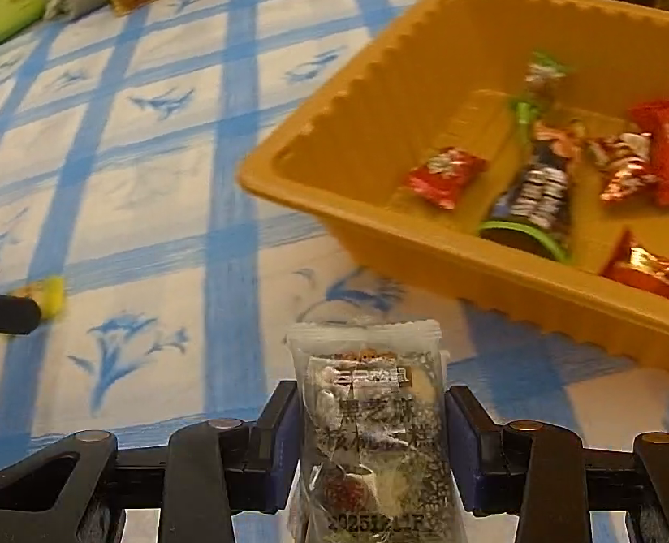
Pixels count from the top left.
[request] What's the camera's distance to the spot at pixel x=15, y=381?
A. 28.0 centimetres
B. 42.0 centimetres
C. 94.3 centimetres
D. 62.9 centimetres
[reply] A
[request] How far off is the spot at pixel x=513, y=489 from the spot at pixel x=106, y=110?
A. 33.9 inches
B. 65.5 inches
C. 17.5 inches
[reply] C
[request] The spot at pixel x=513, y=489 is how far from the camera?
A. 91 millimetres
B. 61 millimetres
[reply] A
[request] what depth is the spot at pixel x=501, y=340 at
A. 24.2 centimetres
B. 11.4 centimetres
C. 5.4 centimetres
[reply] A
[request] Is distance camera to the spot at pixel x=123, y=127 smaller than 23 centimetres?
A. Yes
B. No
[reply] B
